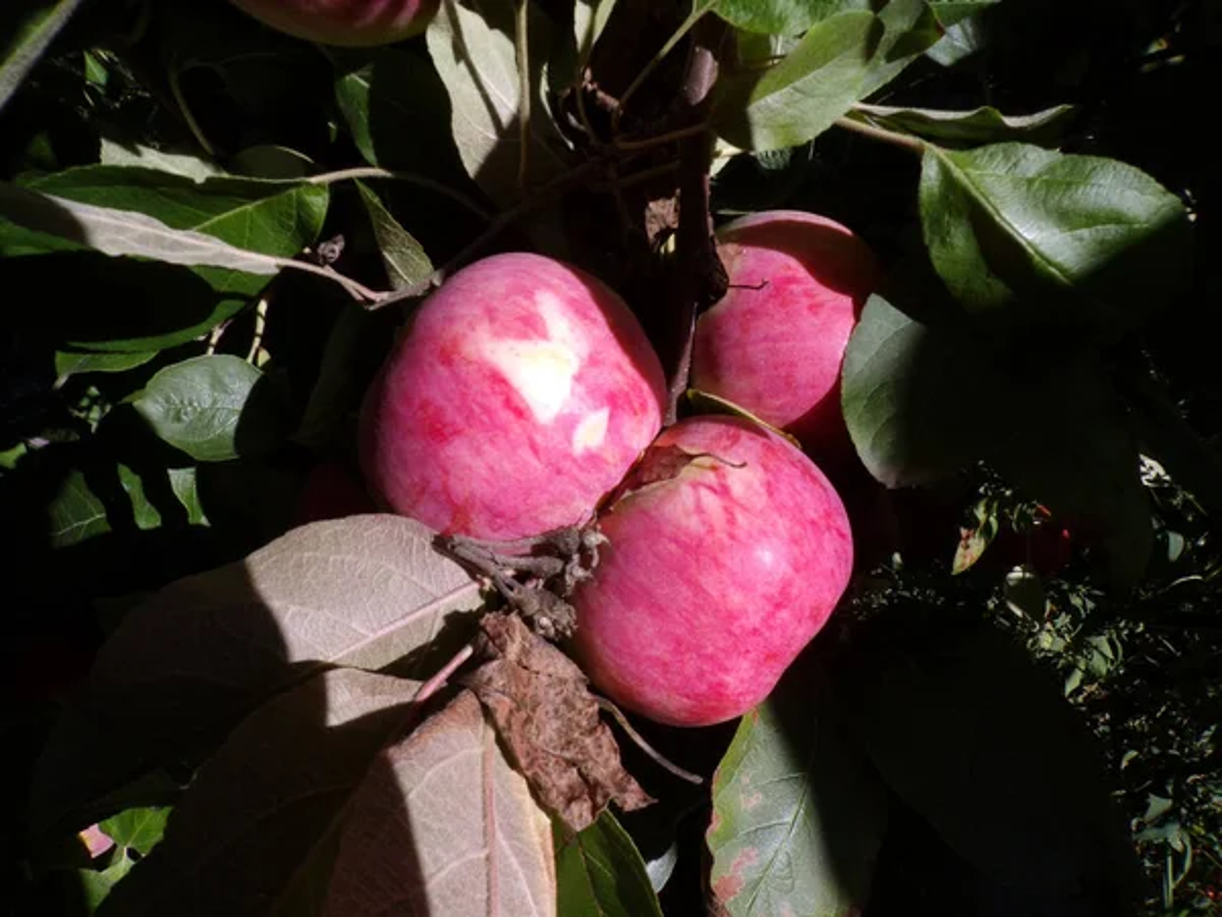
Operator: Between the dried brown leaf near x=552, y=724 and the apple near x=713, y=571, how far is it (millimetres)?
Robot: 50 millimetres
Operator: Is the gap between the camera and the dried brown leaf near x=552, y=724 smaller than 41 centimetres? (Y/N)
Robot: Y
